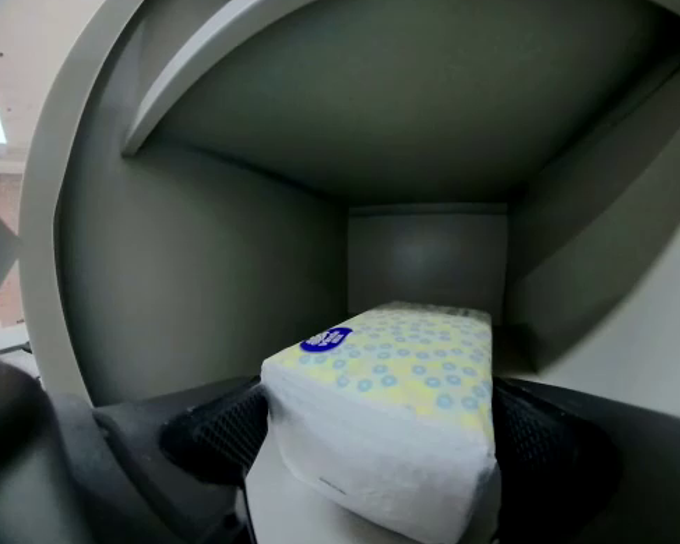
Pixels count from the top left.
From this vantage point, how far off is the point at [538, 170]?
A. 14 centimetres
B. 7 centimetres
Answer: A
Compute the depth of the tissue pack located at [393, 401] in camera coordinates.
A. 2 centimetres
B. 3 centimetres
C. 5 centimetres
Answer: C
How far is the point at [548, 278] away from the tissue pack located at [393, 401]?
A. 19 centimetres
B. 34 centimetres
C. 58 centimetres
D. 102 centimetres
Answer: A
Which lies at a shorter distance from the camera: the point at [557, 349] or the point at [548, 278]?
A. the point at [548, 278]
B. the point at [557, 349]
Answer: B
